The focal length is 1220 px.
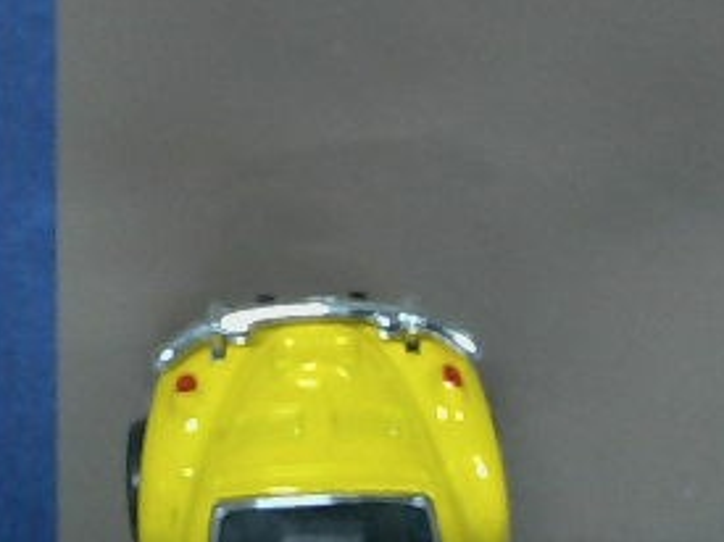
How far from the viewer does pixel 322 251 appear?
180 millimetres

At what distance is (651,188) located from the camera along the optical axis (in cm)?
18.5

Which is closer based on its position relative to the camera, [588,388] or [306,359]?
[306,359]

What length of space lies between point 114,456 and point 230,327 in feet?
0.115

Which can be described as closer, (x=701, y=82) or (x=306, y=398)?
(x=306, y=398)

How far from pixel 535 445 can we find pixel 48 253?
0.261ft

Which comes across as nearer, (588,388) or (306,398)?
(306,398)

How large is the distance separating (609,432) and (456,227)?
0.041m

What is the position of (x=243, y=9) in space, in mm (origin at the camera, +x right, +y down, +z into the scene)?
(-16, -37, 169)

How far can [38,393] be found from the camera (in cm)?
17.9

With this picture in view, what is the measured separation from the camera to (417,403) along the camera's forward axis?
0.520ft

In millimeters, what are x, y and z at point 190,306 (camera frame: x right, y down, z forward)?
(-25, 5, 179)

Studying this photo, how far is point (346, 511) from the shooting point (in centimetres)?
14.4

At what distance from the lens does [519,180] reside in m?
0.182

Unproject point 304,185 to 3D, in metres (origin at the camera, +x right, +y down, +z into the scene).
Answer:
(-0.008, -0.012, 0.177)

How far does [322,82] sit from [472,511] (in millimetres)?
62

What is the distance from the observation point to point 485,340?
188 mm

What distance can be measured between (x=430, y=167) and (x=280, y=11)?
0.031 metres

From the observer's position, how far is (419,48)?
6.85 inches

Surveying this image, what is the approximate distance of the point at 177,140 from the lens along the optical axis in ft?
0.565
